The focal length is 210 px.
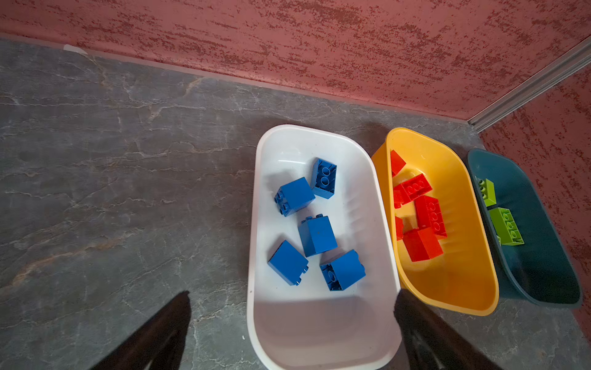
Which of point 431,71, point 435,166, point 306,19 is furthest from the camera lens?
point 431,71

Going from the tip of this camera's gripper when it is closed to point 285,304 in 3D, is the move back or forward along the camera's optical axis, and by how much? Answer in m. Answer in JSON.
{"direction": "forward", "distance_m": 0.149}

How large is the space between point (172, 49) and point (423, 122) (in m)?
0.528

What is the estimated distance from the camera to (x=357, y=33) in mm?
342

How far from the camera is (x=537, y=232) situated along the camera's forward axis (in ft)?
1.236

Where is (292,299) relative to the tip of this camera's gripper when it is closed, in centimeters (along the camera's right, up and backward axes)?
(0.0, -7.8, -15.3)

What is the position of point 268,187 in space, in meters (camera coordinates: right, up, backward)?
(-0.035, -0.006, -0.294)

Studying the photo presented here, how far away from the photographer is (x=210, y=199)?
266 mm

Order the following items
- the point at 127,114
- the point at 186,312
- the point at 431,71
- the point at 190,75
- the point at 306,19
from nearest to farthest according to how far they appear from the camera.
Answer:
the point at 186,312 < the point at 127,114 < the point at 306,19 < the point at 190,75 < the point at 431,71

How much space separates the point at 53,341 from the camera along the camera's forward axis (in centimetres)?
17.8

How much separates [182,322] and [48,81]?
362mm

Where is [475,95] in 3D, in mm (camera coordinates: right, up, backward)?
(451, 203, -515)

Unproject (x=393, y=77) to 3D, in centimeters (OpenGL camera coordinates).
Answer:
(20.8, 20.5, -43.1)

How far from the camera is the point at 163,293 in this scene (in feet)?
0.702

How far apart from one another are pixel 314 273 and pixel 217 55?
35.7 cm

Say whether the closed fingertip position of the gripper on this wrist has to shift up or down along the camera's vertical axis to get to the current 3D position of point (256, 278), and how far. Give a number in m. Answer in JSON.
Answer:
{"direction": "down", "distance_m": 0.053}

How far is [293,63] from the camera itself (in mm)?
377

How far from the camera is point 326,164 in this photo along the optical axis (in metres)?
0.319

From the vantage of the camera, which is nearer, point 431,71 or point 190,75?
point 190,75

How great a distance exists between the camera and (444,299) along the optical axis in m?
0.298

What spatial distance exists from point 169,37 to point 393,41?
36.6 centimetres

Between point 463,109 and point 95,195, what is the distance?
0.776m

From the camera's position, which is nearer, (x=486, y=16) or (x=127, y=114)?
(x=127, y=114)

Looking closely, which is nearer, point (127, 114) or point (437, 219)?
point (127, 114)

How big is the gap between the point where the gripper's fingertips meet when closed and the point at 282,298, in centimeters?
16.8

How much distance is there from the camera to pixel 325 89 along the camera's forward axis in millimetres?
438

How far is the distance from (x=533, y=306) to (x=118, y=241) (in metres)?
0.641
